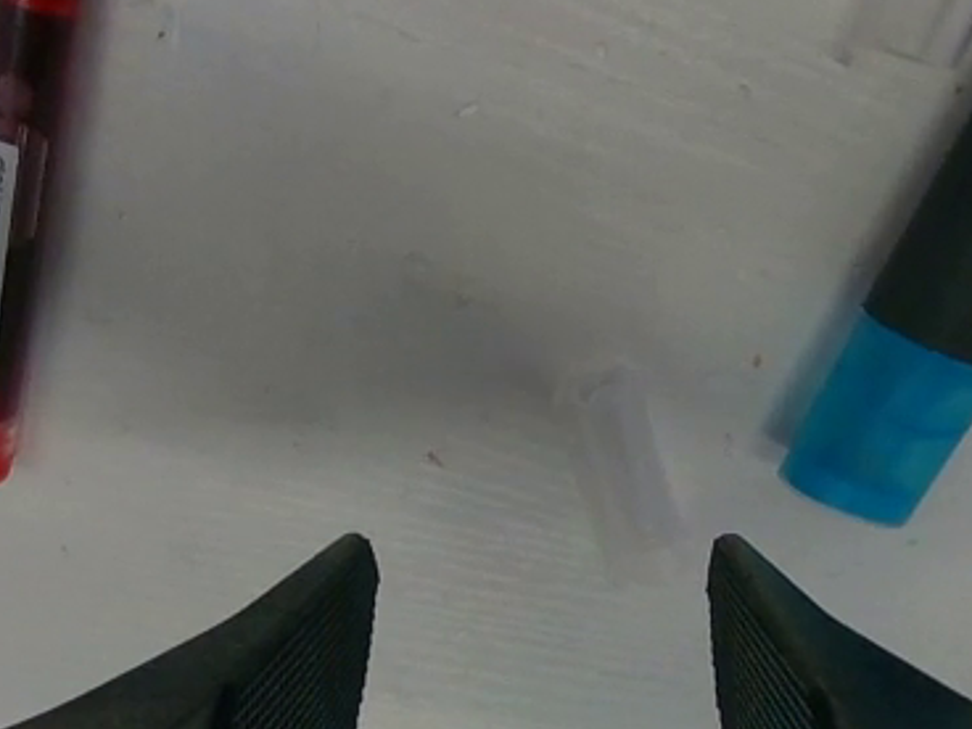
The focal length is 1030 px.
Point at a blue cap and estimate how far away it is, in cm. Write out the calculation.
Position in the image: (899, 405)
Edges: (842, 508), (931, 349)
Span in pixels = √((931 − 842)² + (508 − 349)²) = 182 px
True span ≈ 3.0 cm
Distance from the camera = focal length × true span ÷ span in pixels = 1030 × 3.0 ÷ 182 = 17.0 cm
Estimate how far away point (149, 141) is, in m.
0.145
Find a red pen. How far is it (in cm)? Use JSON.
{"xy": [1, 328], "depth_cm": 14.9}
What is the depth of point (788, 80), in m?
0.149
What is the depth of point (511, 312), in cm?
16.4
